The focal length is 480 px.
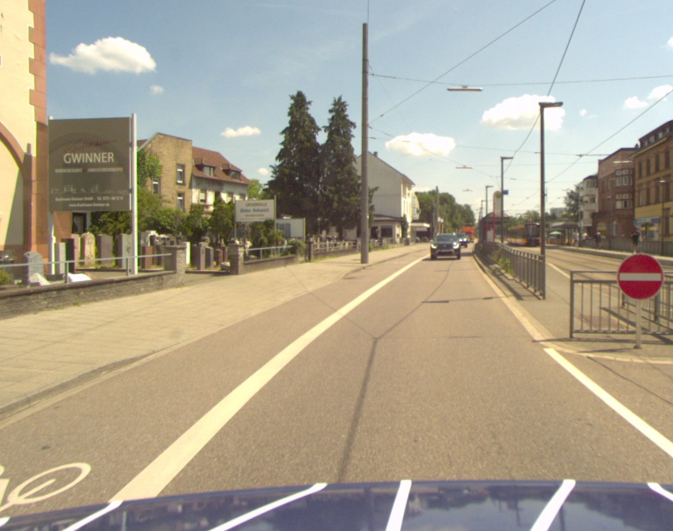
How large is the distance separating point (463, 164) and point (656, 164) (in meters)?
26.1

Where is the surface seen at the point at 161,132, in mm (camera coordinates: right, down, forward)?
(-17586, -13964, 52865)

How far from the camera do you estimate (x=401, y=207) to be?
2723 inches

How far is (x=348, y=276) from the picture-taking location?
18923 mm

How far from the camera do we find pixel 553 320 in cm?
833

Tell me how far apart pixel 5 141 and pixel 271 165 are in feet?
130

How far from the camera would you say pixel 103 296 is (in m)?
10.7

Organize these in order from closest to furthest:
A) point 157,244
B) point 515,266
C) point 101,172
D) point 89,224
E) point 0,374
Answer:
point 0,374, point 101,172, point 515,266, point 157,244, point 89,224

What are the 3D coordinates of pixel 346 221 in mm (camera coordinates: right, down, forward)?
(1432, -4433, 48405)

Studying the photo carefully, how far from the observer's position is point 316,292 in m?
14.3

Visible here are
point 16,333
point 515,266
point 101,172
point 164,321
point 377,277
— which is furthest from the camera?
point 377,277

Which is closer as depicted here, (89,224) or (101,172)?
(101,172)

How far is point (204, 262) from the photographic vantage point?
17.8 metres

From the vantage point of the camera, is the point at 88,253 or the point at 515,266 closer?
the point at 515,266

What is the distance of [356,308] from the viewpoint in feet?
36.0

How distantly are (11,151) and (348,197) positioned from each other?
37.0 metres

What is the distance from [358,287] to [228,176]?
4976cm

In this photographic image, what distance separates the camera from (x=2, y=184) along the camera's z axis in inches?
477

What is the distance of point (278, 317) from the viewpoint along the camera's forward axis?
10.2 m

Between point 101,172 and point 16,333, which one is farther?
point 101,172

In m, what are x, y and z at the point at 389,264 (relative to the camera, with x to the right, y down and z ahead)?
(3.04, -0.06, 25.84)

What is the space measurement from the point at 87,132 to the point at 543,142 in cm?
1071

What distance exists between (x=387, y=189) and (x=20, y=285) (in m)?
60.7
